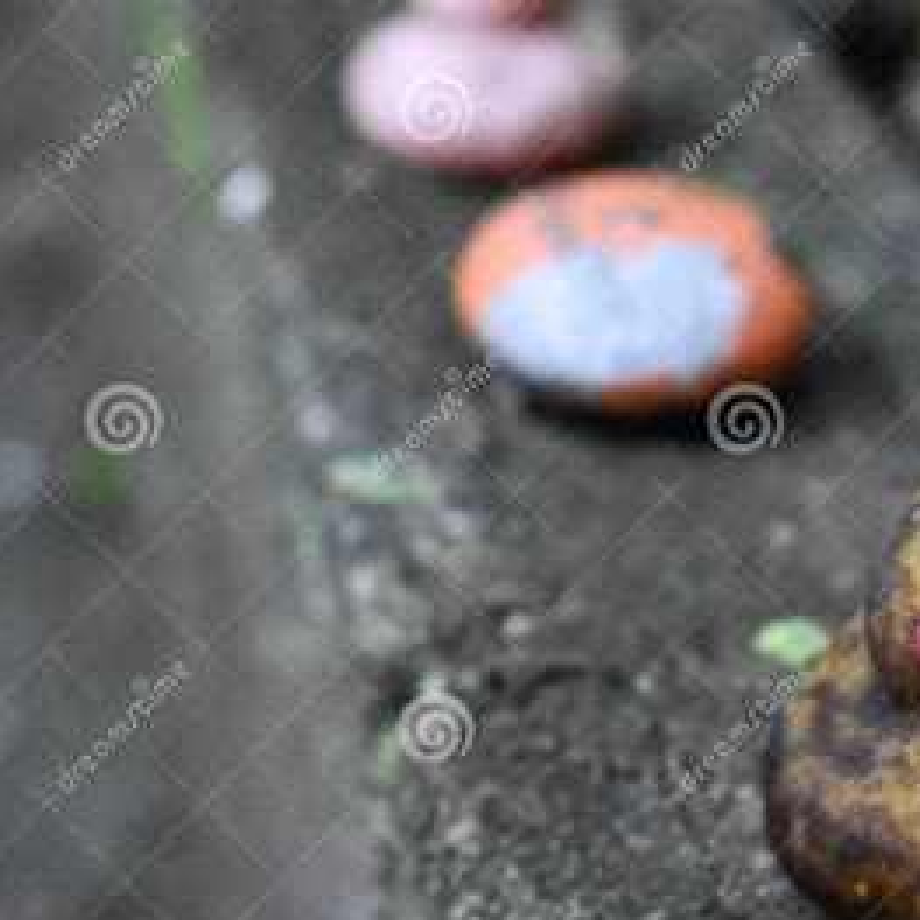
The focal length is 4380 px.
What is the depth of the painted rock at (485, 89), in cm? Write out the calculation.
Edges: (340, 83), (624, 98)
Physical span ~ 5.8 cm
Span in pixels = sqrt((624 - 340)**2 + (98 - 83)**2) = 284 px
Depth = focal length * physical span / span in pixels = 4380 * 5.8 / 284 = 89.5 cm
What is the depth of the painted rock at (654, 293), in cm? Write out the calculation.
Edges: (451, 295), (811, 298)
Physical span ~ 6.8 cm
Span in pixels = sqrt((811 - 451)**2 + (298 - 295)**2) = 360 px
Depth = focal length * physical span / span in pixels = 4380 * 6.8 / 360 = 82.7 cm
